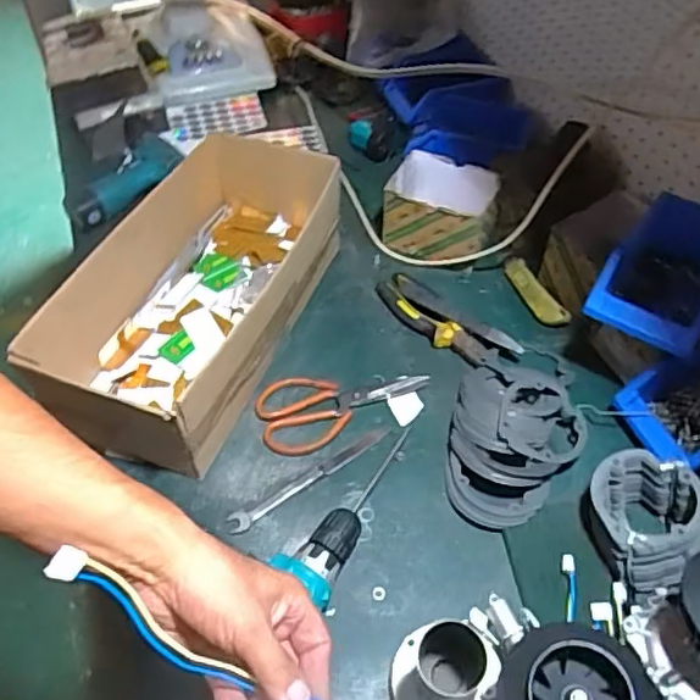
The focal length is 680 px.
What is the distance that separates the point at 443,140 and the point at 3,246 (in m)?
1.516

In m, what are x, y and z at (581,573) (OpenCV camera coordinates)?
(0.223, 0.216, 0.660)

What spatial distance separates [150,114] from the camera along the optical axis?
1.126 m

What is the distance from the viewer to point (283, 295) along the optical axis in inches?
31.23

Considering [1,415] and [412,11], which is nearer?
[1,415]

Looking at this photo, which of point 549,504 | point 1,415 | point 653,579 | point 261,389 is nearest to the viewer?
point 1,415

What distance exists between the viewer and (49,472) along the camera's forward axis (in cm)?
39.9

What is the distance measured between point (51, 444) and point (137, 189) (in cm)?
68.3

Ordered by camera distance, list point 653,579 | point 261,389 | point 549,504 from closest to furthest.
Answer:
point 653,579 < point 549,504 < point 261,389

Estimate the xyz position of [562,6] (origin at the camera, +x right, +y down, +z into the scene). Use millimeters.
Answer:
(311, -501, 999)

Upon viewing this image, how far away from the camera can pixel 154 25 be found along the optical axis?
128.3cm

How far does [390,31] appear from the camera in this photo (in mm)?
1235

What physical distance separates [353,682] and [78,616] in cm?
93.4

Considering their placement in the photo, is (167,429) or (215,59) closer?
(167,429)

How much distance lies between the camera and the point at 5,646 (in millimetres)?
1319

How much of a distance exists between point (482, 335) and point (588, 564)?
298mm

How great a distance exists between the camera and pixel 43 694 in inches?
50.55

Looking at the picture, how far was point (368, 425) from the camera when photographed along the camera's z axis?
796mm

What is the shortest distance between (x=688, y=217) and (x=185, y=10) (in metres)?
0.936

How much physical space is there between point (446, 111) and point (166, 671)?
1.146 meters

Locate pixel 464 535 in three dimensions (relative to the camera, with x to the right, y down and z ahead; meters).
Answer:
(0.117, 0.190, 0.701)

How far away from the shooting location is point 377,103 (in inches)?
47.90

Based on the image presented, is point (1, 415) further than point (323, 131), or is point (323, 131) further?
point (323, 131)
